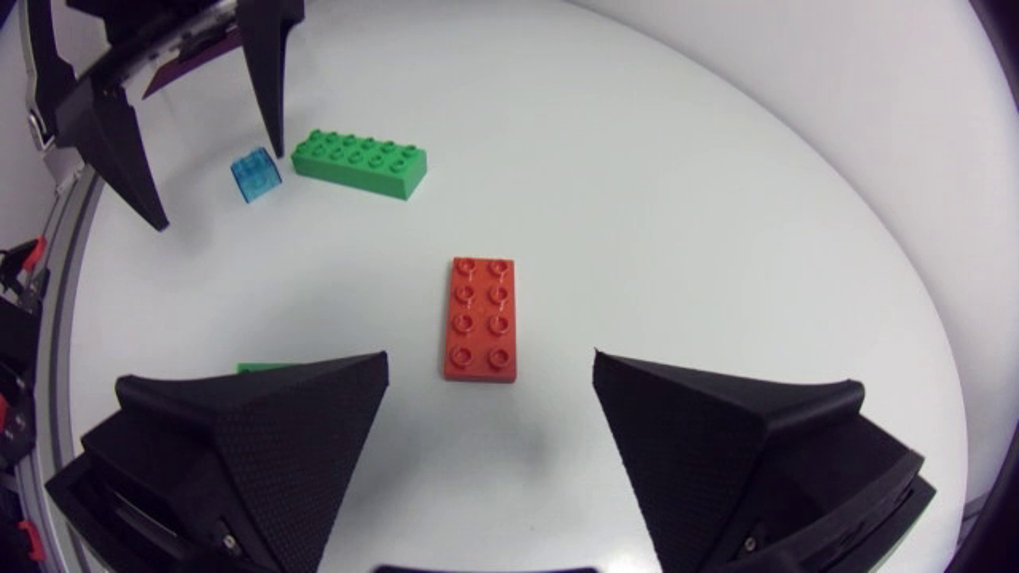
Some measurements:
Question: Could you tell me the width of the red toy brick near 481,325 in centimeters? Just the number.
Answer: 2.9

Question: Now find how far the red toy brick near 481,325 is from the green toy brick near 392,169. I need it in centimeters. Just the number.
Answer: 11.1

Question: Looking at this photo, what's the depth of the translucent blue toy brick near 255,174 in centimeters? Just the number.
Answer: 20.5

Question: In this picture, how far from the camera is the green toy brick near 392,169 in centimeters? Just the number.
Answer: 20.7

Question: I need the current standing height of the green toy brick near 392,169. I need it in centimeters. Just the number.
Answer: 2.3

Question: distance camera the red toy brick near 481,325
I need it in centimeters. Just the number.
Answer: 16.5

